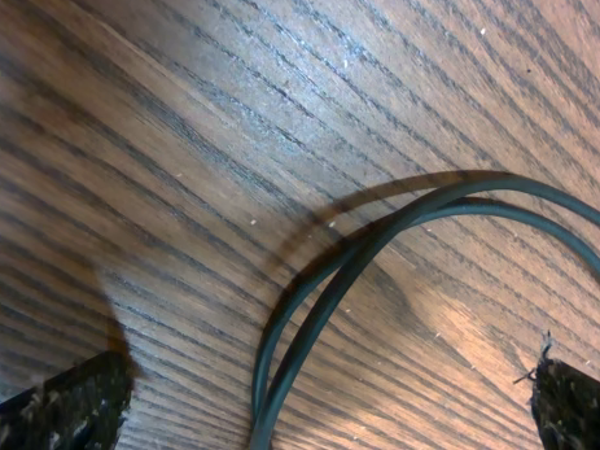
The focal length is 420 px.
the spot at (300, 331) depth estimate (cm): 11
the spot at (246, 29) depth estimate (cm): 8
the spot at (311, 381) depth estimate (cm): 12
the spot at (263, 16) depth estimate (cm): 8
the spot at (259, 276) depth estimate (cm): 10
